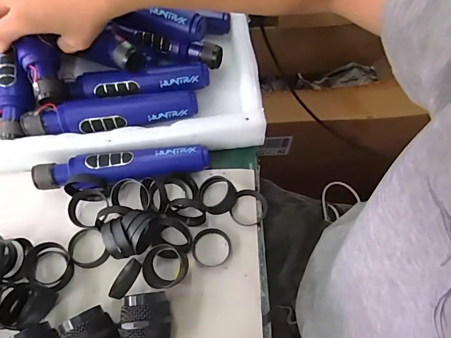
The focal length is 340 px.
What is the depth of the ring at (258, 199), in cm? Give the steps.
Edges: (229, 210), (267, 210)
True span: about 4.4 cm
Span in pixels = 267 - 229 = 38 px
Depth = focal length * true span / span in pixels = 340 * 4.4 / 38 = 39.4 cm
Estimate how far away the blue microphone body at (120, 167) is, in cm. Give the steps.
Edges: (31, 176), (208, 155)
True span: about 20.5 cm
Span in pixels = sqrt((208 - 31)^2 + (176 - 155)^2) = 178 px
Depth = focal length * true span / span in pixels = 340 * 20.5 / 178 = 39.2 cm
